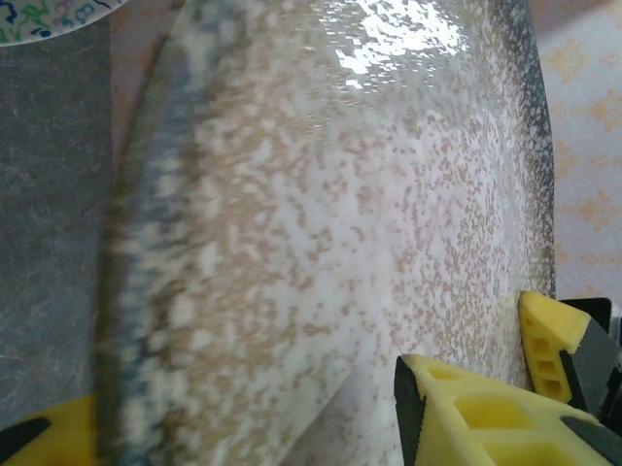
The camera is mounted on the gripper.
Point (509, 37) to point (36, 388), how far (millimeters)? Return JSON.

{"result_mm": 540}

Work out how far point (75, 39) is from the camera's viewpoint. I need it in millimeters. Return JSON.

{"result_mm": 463}

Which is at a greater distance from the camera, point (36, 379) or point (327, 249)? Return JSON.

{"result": "point (36, 379)"}

